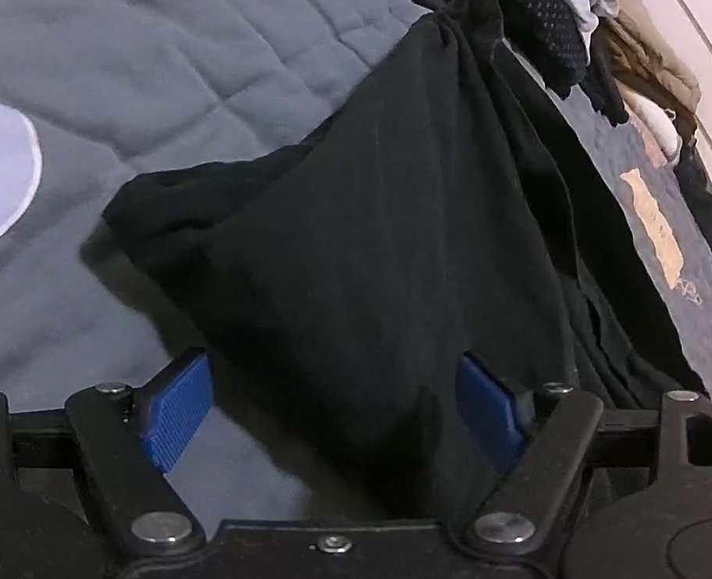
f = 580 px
Give the 3D distance separating the spot at pixel (545, 24) and the spot at pixel (483, 215). Reply in plain English.
The vector from the spot at pixel (545, 24) to the spot at pixel (483, 215) has a length of 51.4 cm.
Give the 3D distance separating the spot at pixel (176, 343) and the spot at pixel (689, 66). Reply in plain English.
The vector from the spot at pixel (176, 343) to the spot at pixel (689, 66) has a length of 178.0 cm.
Give the 3D distance separating the spot at pixel (571, 112) and the spot at pixel (22, 547). Reply in plain English.
The vector from the spot at pixel (571, 112) to the spot at pixel (22, 547) has a length of 80.5 cm.
Distance of the spot at pixel (689, 66) from the lens? Reply in plain English.
Measured from the camera, the spot at pixel (689, 66) is 144.1 cm away.
Where along the depth axis is the spot at pixel (571, 112), counting from the camera? Reply in plain English.
From the lens, the spot at pixel (571, 112) is about 73.5 cm away.
